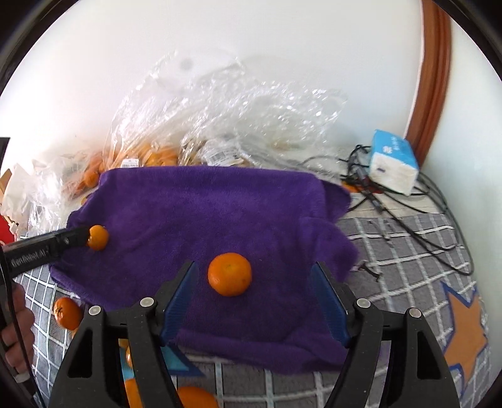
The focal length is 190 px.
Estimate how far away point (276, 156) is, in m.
0.287
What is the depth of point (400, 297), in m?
0.153
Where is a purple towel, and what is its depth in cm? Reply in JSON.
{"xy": [164, 217], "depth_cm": 23.7}
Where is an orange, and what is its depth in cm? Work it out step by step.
Position in the image: (229, 272)
Edge pixels: (207, 274), (251, 274)
Apparent span = 251 − 207 = 44 px
Physical span ≈ 3.9 cm
Depth = focal length × physical span / apparent span = 190 × 3.9 / 44 = 16.8 cm
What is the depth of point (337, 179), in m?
0.272
